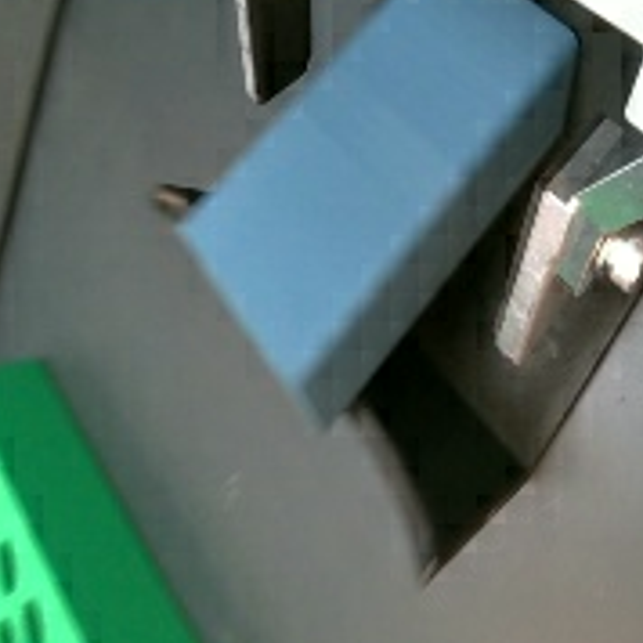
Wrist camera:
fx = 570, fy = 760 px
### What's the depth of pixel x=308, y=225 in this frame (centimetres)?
The depth is 14.1 centimetres.

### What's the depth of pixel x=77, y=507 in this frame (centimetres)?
The depth is 31.4 centimetres.

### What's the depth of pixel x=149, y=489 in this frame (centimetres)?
The depth is 31.2 centimetres.

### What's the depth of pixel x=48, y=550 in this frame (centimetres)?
The depth is 28.9 centimetres.

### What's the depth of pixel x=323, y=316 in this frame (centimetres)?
The depth is 13.2 centimetres.

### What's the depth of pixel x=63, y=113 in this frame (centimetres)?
The depth is 35.1 centimetres.

